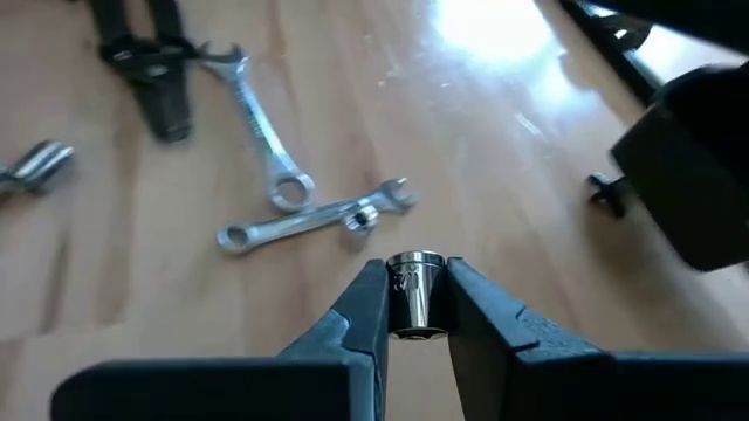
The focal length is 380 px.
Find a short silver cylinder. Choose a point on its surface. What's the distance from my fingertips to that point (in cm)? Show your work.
Where the fingertips would meet: pixel (418, 277), depth ≈ 10.9 cm
Short silver cylinder: pixel (414, 267), depth ≈ 10.2 cm
Forward = object depth - fingertip depth = 10.2 - 10.9 = -0.7 cm
Right of the fingertips ≈ -0.2 cm
Down from the fingertips ≈ -0.4 cm
Total distance = √(forward² + right² + down²) = √((-0.7)² + (-0.2)² + (-0.4)²) = 0.8 cm
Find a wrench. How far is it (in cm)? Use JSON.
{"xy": [227, 64], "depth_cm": 24.6}
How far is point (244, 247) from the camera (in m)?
0.181
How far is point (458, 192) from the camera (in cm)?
24.6
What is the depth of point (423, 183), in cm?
24.2
